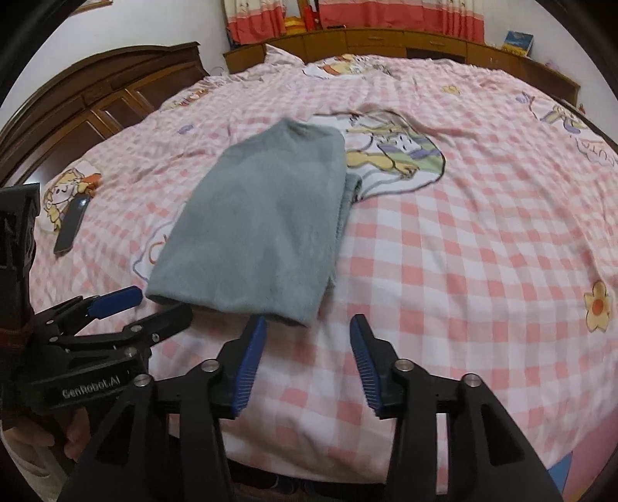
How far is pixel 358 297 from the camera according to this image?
157 millimetres

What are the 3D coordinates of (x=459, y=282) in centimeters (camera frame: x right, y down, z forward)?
(11.2, 1.7, 15.2)

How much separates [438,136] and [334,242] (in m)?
0.282

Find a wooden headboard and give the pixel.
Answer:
(116, 89)

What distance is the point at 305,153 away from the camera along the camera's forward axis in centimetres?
21.3

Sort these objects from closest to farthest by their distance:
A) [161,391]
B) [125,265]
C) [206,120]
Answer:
[161,391]
[125,265]
[206,120]

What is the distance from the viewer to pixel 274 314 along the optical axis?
0.419 ft

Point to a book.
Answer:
(520, 41)

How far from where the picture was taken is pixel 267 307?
0.127 meters

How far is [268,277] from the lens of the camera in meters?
0.141

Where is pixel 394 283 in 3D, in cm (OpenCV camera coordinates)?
(5.9, 1.7, 15.8)

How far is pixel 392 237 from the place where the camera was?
18.1cm

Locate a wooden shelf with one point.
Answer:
[386,39]

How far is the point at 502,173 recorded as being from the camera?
0.721 feet

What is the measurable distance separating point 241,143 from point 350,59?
107.7cm

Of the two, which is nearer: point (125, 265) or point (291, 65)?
point (125, 265)

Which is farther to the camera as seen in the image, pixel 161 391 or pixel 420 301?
pixel 420 301

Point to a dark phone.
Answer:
(72, 224)

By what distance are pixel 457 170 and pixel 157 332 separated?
33.4 centimetres

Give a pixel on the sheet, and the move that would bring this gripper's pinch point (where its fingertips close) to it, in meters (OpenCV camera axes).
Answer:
(464, 251), offset (0.128, -0.043, 0.039)

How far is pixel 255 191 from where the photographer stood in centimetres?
19.4

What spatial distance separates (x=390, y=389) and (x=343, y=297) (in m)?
0.093
